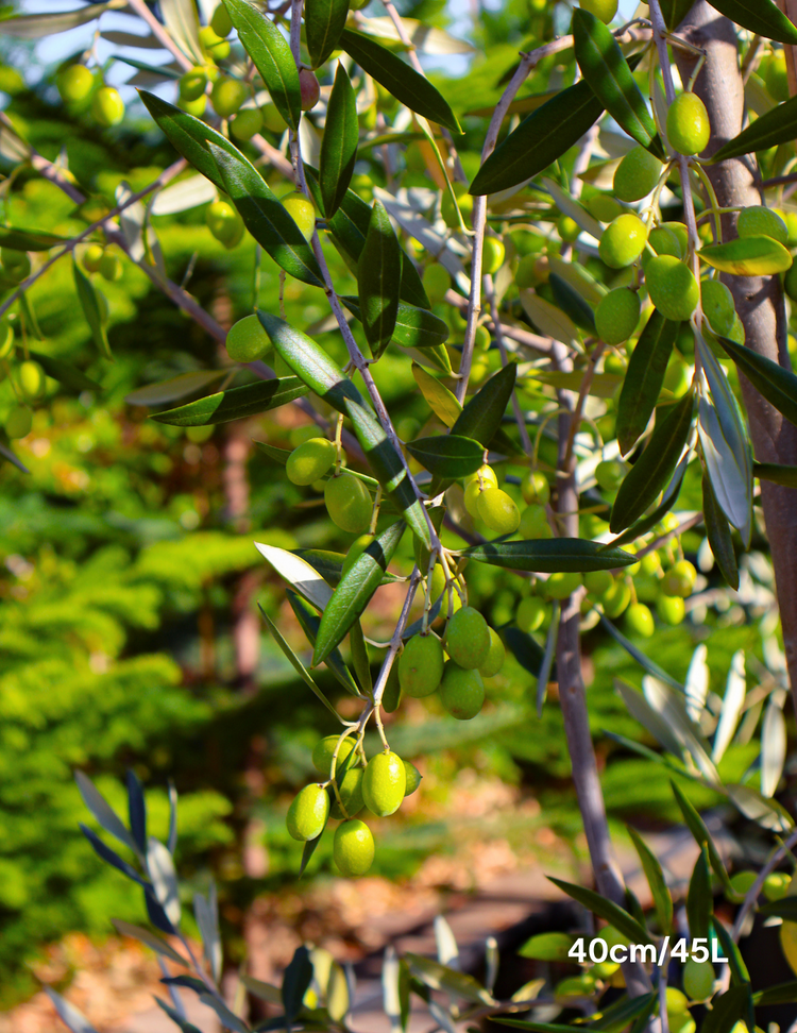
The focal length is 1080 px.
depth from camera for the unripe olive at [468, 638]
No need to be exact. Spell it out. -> Thirteen inches.
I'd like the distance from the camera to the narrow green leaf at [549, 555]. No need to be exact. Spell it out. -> Fifteen inches.
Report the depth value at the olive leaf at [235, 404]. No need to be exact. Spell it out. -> Fifteen inches.
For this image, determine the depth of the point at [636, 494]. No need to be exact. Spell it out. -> Sixteen inches.
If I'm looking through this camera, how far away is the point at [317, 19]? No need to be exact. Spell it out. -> Fourteen inches.
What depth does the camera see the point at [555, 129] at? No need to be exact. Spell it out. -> Fifteen inches.
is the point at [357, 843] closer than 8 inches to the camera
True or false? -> False.
